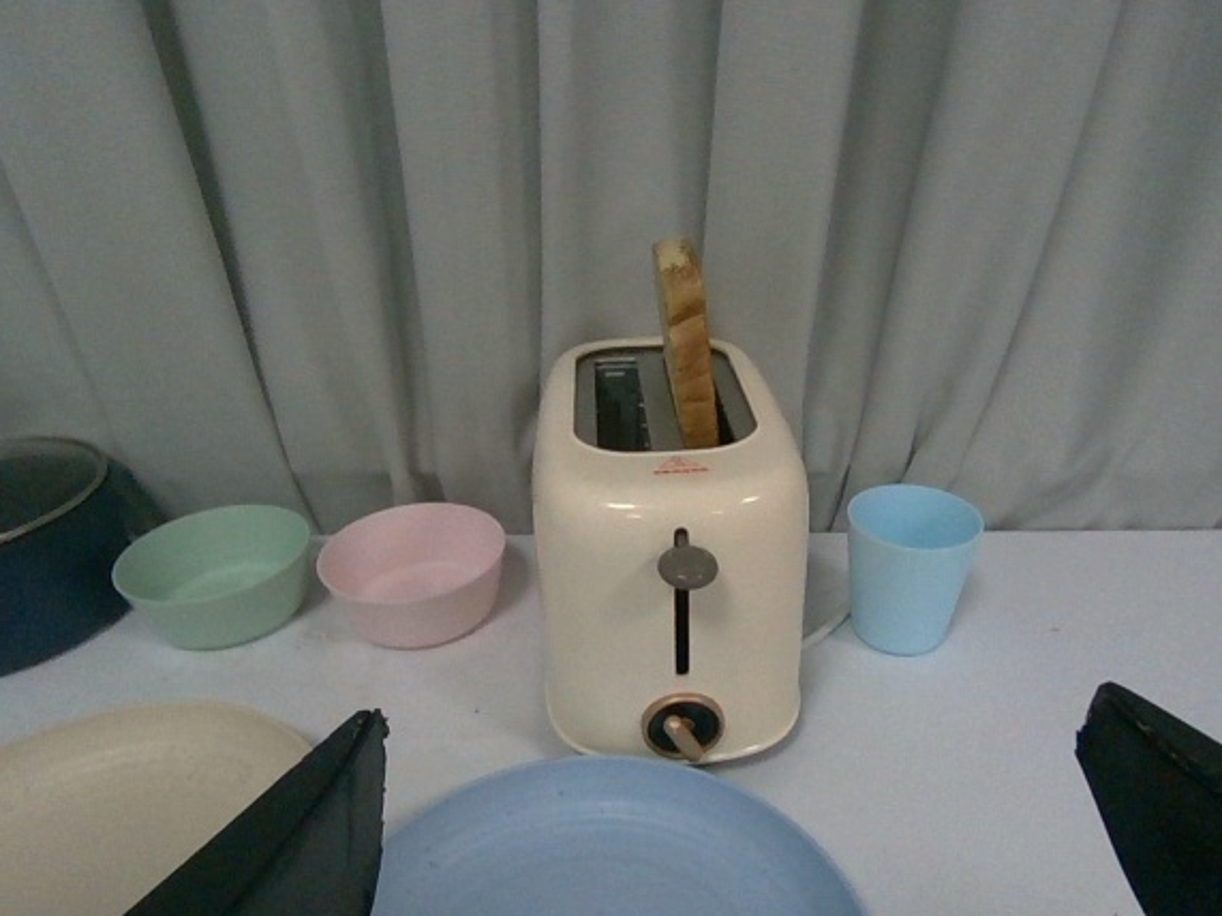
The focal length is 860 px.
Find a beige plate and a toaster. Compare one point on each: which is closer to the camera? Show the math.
Beige plate: at (65, 822), depth: about 40.2 cm
Toaster: at (668, 546), depth: about 36.1 cm
Compare the depths: 36.1 < 40.2
Closer: toaster
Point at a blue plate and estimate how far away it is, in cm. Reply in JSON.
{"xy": [578, 889], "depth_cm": 36.8}
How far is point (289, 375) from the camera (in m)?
0.557
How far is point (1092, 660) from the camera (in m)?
0.505
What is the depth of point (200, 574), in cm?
58.2
